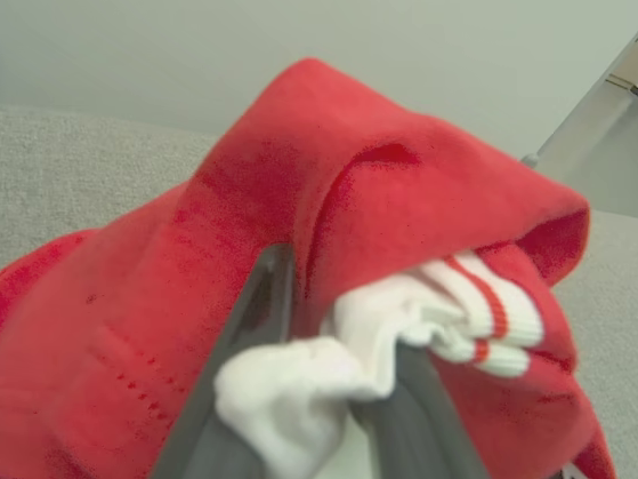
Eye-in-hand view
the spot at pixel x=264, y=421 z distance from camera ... 6.9 cm
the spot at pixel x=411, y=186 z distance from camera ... 10.0 cm
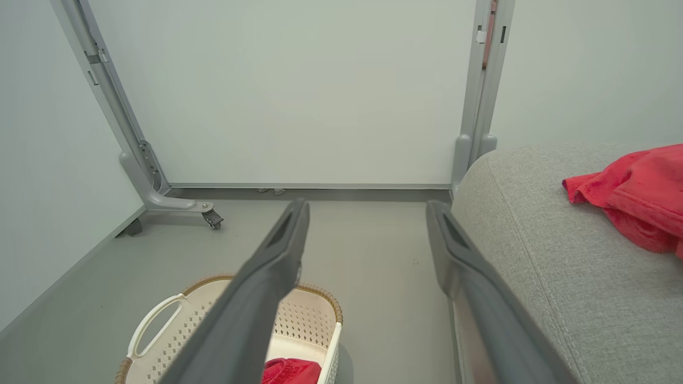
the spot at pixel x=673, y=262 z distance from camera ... 22.4 cm
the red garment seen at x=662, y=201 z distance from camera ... 22.8 cm
